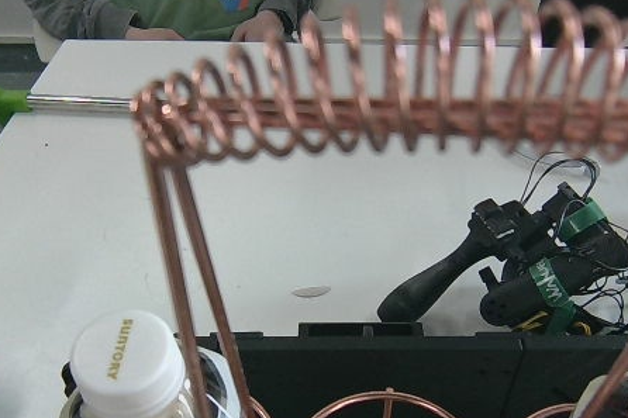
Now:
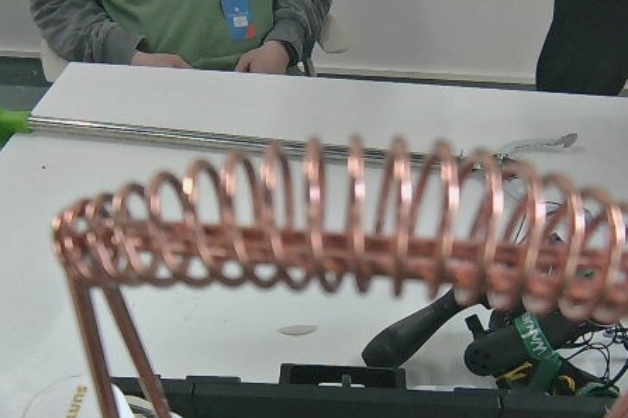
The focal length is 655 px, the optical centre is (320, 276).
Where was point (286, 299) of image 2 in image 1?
[297, 258]
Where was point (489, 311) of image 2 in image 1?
[502, 263]
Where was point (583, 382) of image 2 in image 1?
[599, 327]
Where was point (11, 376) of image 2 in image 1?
[31, 349]
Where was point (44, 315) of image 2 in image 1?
[59, 289]
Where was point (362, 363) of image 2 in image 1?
[378, 320]
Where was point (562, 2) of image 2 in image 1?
out of view
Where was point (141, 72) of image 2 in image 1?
[137, 46]
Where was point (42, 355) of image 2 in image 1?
[60, 328]
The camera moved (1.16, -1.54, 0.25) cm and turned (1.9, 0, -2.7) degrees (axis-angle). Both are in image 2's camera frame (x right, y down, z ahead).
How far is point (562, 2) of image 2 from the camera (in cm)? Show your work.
Same point in image 1: out of view, so can't triangulate
Depth ≈ 117.7 cm
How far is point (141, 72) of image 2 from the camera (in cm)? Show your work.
Same point in image 1: (137, 46)
Lens distortion: small
Without the rotation = (137, 46) rotated by (-1.9, 0, 2.7) degrees = (149, 62)
Disparity in y = 62 − 72 = -10 px
Pixels from centre = 62 − 276 = -214 px
Depth = (focal length × move down − pixels from centre × move ahead) ÷ disparity = (655 × (-1.54) − (-214) × 0.25) ÷ (-10) = (-1008.7 − (-53.5)) ÷ (-10) = -955.2 ÷ (-10) = 95.5 cm
